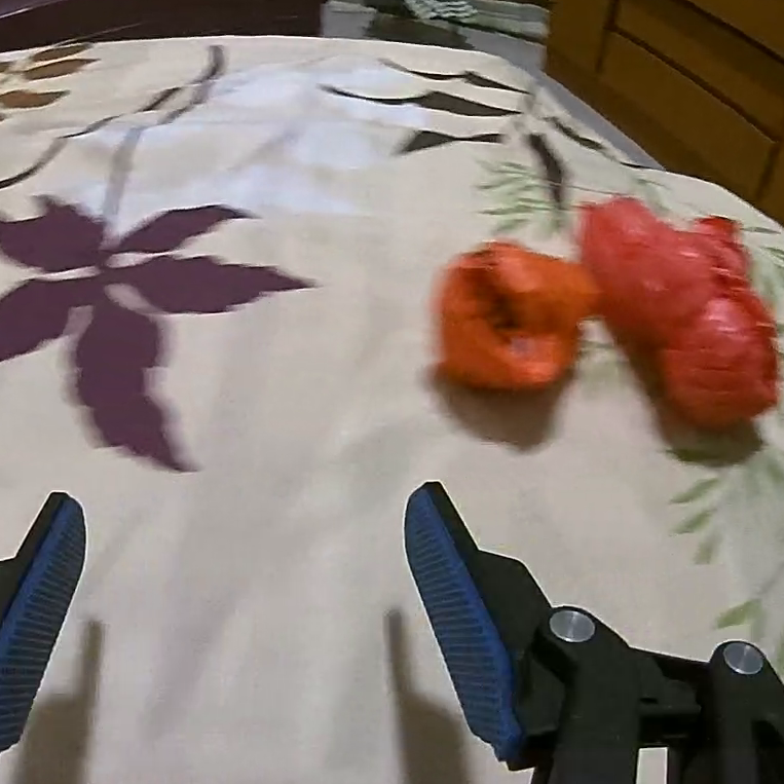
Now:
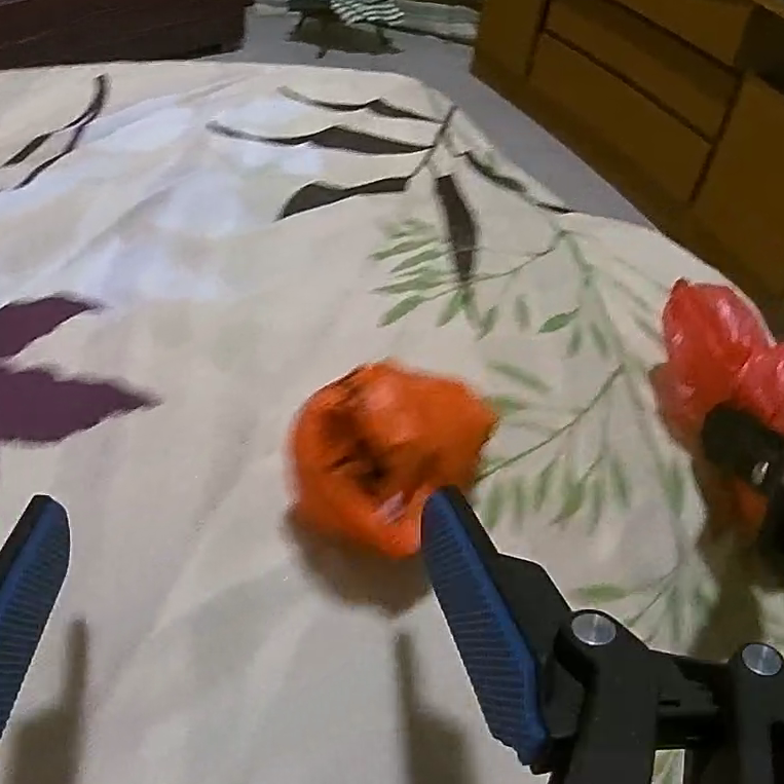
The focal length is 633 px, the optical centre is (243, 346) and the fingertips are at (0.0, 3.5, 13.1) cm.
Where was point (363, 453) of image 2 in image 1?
[496, 306]
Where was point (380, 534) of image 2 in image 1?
[517, 370]
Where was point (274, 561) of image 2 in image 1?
[417, 407]
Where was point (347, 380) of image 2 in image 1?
[477, 253]
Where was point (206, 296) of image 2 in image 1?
[340, 210]
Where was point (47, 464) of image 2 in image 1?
[217, 329]
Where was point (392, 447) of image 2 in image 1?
[522, 295]
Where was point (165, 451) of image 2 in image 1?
[317, 323]
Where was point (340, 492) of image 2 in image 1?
[478, 337]
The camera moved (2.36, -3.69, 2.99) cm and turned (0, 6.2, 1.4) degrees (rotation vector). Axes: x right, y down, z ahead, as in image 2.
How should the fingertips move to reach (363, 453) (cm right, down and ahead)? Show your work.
Same point in image 1: (496, 306)
Lens distortion: small
Corrected for the turn = (496, 306) rotated by (0, -6.2, -1.4) degrees = (419, 302)
Disparity in y = 302 - 453 = -151 px
Pixels from centre = 302 - 346 = -44 px
Depth = (focal length × move down - pixels from centre × move ahead) / disparity = (633 × (-3.69) - (-44) × 2.99) / (-151) = (-2335.77 - (-131.56)) / (-151) = -2204.21 / (-151) = 14.6 cm
Right of the camera = (x - centre x) × depth / focal length = (363 - 243) × 14.6 / 633 = 2.8 cm
Down from the camera = (y - centre y) × depth / focal length = (453 - 346) × 14.6 / 633 = 2.5 cm
From the fingertips = (right, down, depth) - fingertips = (2.8, 2.5, 14.6) - (0.0, 3.5, 13.1) = (2.8, -1.0, 1.5) cm
If I closed now, would that point be between the fingertips? no
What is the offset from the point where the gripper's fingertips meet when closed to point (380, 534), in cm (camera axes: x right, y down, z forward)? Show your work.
Same point in image 1: (517, 370)
Lens distortion: significant, but it mostly cancels in the depth
Corrected for the turn = (517, 370) rotated by (0, -6.2, -1.4) degrees = (439, 363)
Disparity in y = 363 - 534 = -171 px
Pixels from centre = 363 - 346 = 17 px
Depth = (focal length × move down - pixels from centre × move ahead) / disparity = (633 × (-3.69) - 17 × 2.99) / (-171) = (-2335.77 - 50.83) / (-171) = -2386.6 / (-171) = 14.0 cm
Right of the camera ≈ 3.2 cm
Down from the camera ≈ 4.4 cm
From the fingertips = (right, down, depth) - fingertips = (3.2, 4.4, 14.0) - (0.0, 3.5, 13.1) = (3.2, 0.9, 0.9) cm
If I closed now, would that point be between the fingertips? maybe
